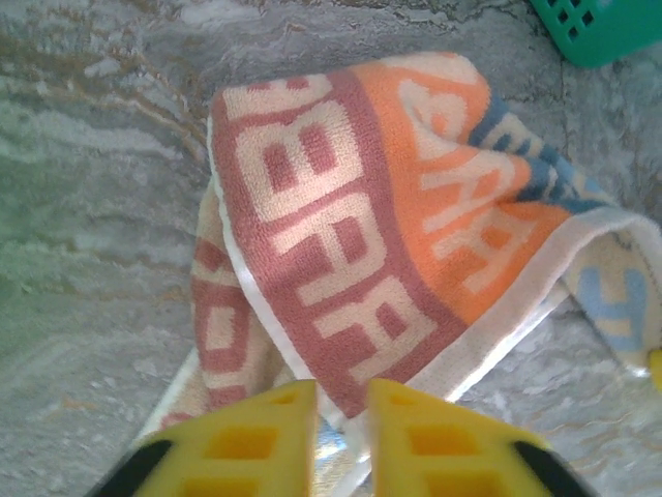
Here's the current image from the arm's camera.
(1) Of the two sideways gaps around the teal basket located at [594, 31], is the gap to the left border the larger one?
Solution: yes
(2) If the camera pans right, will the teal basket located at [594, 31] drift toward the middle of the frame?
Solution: yes
